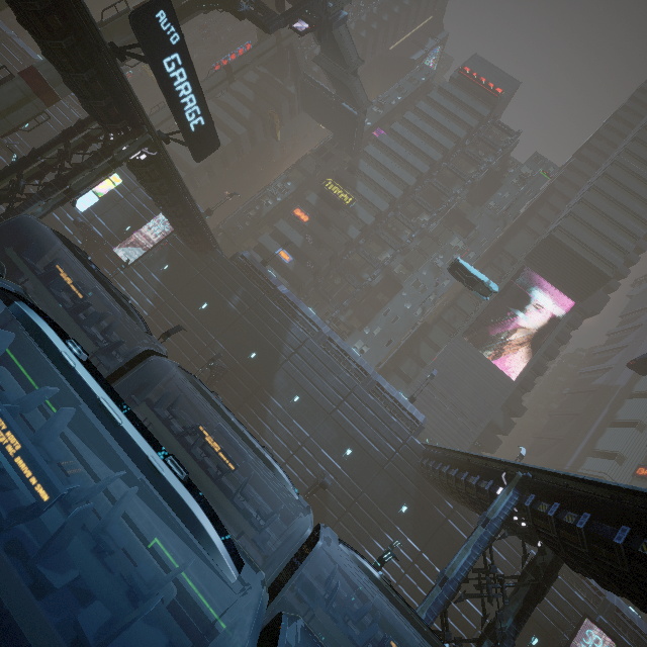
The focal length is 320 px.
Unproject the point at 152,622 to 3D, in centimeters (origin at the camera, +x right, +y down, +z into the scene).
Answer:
(-273, 476, 515)

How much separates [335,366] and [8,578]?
25.3 m

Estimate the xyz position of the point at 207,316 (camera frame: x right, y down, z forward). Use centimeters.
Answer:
(-1070, -61, 2989)

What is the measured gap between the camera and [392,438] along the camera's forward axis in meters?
27.0

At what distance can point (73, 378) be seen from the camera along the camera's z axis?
529 cm

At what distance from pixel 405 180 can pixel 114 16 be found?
35.3 m

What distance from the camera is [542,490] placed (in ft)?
41.0

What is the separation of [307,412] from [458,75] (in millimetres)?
58281

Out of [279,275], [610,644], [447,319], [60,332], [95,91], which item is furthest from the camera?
[447,319]

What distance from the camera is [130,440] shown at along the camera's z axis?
5051mm

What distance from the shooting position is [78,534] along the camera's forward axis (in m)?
5.34

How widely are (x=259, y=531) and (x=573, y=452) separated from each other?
62.4 m

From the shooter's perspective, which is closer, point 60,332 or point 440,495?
point 60,332

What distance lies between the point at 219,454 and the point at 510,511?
1213cm

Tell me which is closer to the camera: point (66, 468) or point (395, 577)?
point (66, 468)

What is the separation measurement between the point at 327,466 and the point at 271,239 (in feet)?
95.7

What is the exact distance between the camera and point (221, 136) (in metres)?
50.1

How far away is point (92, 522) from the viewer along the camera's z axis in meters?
9.73

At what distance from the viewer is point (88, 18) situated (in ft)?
44.5

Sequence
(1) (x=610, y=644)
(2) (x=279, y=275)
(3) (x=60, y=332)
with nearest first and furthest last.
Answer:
1. (3) (x=60, y=332)
2. (1) (x=610, y=644)
3. (2) (x=279, y=275)

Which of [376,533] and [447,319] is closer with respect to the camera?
[376,533]

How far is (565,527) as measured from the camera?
10.9 meters

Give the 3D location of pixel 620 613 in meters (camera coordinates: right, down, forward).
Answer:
(22.31, 21.78, 24.33)
